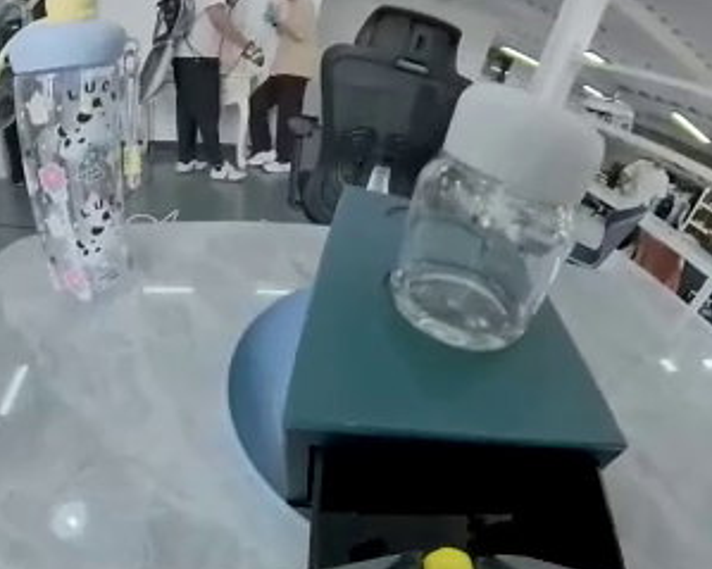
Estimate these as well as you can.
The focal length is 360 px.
1. From the camera's viewpoint, is the point at (153,170) closer in than the blue round plate seen at (258,413)?
no
2. the depth at the point at (227,74)?
2.99 meters
3. Given the point at (563,327) and the point at (139,563), return the one closer to the camera.
the point at (139,563)
4. farther from camera: the point at (375,382) or the point at (196,182)?
the point at (196,182)
5. How far away from the viewer does the point at (651,260) sit?
2.43 meters
6. From the point at (196,182), how far is the blue round plate seen at (258,413)?
3.05 meters
